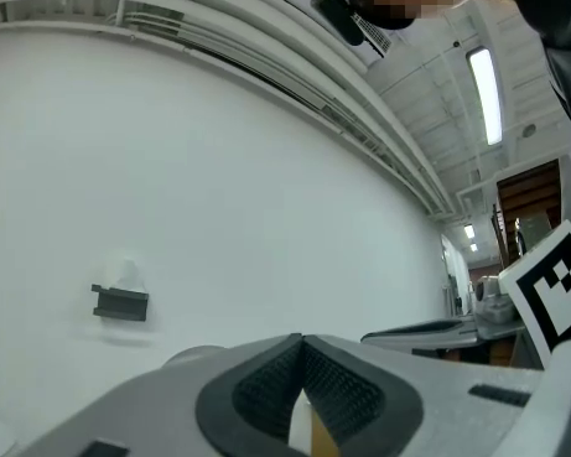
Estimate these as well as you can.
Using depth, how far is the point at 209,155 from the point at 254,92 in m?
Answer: 0.679 m
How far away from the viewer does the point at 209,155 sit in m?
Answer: 0.867 m
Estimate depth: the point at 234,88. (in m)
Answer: 1.076 m
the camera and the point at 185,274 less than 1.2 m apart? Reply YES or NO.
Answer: YES
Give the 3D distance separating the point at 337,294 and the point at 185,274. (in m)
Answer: 0.849 m
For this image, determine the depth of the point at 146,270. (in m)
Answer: 0.594 m
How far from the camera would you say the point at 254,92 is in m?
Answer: 1.167 m
